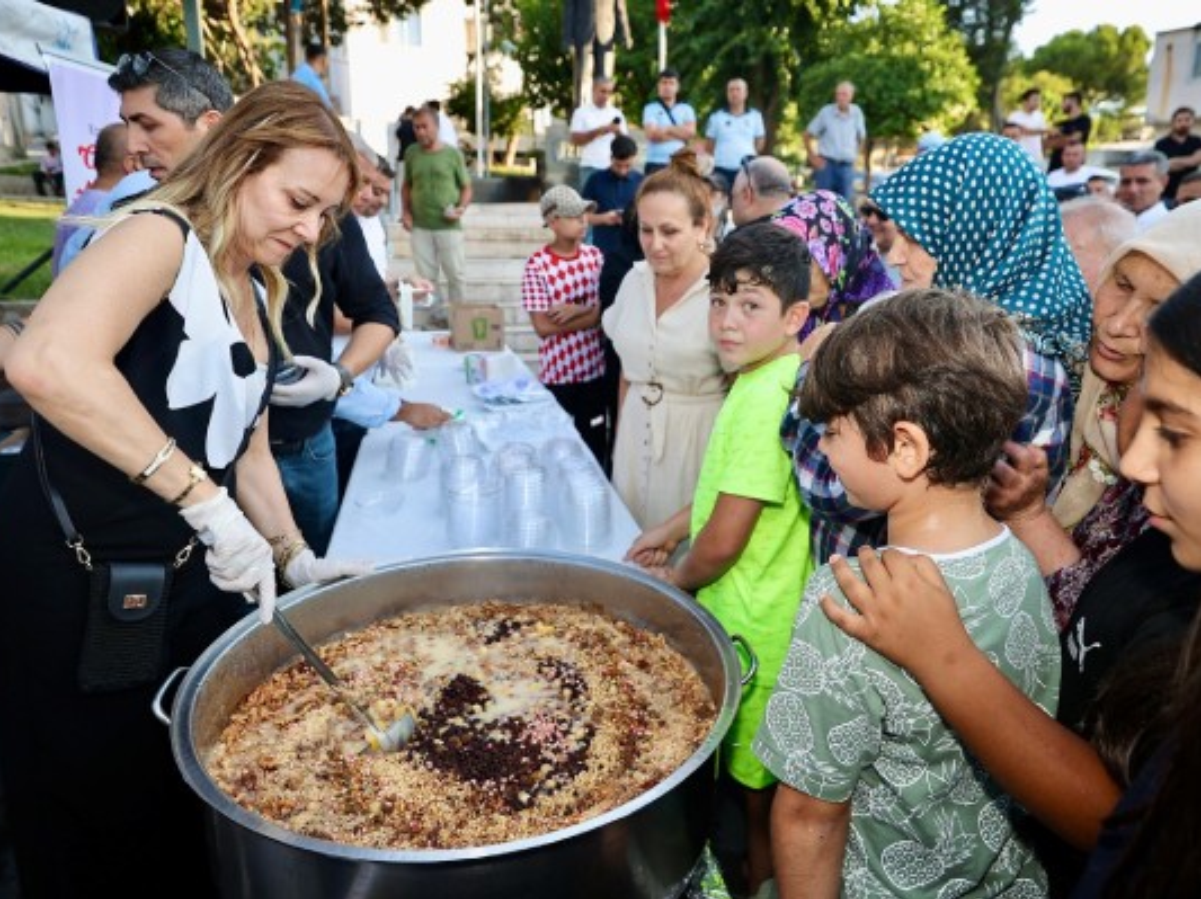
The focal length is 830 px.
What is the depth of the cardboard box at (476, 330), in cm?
511.3
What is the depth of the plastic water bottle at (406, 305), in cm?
561.7
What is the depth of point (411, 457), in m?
3.283
